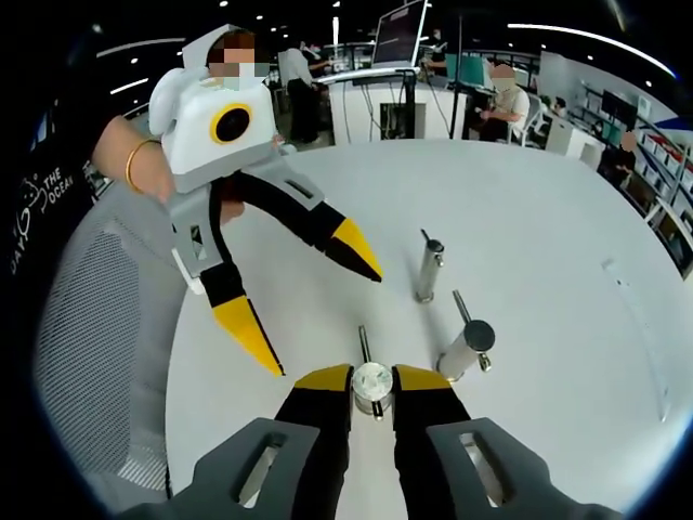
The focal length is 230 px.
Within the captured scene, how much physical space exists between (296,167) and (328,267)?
0.903 ft

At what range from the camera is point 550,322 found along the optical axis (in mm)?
165

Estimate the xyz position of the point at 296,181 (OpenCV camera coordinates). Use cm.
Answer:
(-4.8, -6.2, 15.8)

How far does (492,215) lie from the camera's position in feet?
0.905

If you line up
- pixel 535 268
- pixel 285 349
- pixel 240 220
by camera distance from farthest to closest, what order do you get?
pixel 240 220, pixel 535 268, pixel 285 349

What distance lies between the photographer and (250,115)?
0.102 m

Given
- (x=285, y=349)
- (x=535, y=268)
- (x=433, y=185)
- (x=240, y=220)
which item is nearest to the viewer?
(x=285, y=349)

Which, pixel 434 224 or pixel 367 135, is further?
pixel 367 135

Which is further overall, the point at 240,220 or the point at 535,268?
the point at 240,220

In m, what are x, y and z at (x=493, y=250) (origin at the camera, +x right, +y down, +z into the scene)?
(0.152, -0.016, 0.233)

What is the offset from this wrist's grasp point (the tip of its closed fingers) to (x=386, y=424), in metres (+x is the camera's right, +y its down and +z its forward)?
(0.014, 0.050, 0.007)

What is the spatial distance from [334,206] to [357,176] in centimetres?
9.2

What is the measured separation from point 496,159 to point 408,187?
27.5 cm

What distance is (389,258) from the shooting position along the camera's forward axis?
0.234 m

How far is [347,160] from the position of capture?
405 mm

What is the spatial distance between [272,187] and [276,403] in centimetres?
16.0

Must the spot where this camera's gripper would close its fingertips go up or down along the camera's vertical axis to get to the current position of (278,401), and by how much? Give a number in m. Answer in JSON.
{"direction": "down", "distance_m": 0.042}

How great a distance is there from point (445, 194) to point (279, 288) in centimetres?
25.9

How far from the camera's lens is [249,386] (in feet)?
0.500

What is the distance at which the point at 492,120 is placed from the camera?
1.586 m

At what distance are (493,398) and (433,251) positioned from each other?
4.89 inches

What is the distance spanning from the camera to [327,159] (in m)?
0.416

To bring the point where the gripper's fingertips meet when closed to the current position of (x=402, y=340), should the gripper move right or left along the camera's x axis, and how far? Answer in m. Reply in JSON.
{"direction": "right", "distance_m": 0.030}

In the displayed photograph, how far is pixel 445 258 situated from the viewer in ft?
0.752

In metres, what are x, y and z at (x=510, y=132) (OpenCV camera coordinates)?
(1.397, -1.230, 1.535)

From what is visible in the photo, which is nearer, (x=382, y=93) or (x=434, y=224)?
(x=434, y=224)

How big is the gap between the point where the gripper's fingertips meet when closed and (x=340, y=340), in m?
0.057
